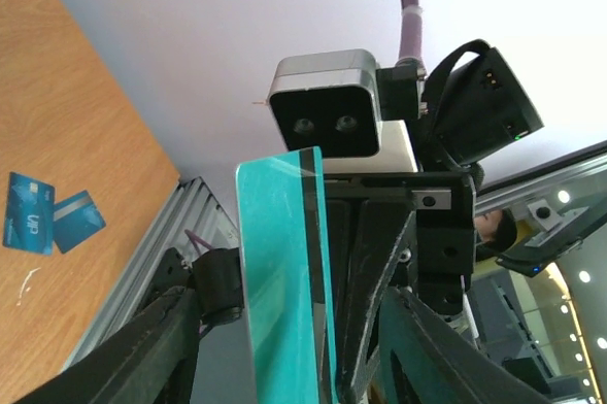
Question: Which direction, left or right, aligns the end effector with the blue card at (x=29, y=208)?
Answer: Going by the photo, left.

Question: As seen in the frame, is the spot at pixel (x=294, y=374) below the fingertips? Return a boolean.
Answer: True.

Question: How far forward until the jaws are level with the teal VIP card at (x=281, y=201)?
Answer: Roughly 1.1 cm ahead of the tips.

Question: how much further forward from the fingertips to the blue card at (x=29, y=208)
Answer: 29.0 cm along the approach axis.

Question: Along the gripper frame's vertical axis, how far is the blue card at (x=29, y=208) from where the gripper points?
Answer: It's 15.7 cm down.

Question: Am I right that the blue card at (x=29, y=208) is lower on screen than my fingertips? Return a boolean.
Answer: False.

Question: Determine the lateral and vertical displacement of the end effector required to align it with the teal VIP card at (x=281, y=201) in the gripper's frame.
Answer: Move 0.2 cm left and 2.3 cm up.

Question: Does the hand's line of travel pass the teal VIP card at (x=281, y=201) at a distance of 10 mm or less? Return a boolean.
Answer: False

